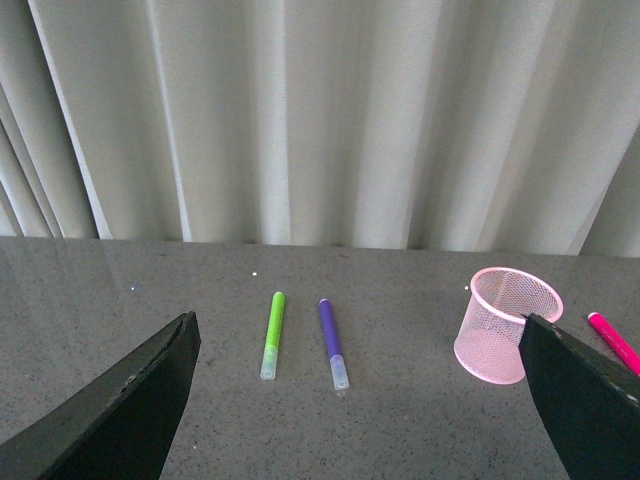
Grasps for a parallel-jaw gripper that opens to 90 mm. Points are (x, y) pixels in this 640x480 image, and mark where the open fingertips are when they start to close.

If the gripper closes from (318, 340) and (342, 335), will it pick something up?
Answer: Yes

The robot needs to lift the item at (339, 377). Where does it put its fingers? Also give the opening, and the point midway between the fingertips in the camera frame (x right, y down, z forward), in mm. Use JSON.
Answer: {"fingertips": [[315, 342], [347, 340]], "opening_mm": 37, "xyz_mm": [14, 112, 471]}

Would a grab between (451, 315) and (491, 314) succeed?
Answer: Yes

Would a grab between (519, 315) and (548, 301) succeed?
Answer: Yes

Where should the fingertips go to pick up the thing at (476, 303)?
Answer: [[527, 326], [565, 326]]

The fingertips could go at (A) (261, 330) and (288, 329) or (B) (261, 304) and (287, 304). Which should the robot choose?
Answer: A

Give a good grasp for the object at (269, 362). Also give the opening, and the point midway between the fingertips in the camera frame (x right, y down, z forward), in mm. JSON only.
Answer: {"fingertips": [[259, 333], [289, 334]], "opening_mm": 36, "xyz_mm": [-54, 105, 478]}

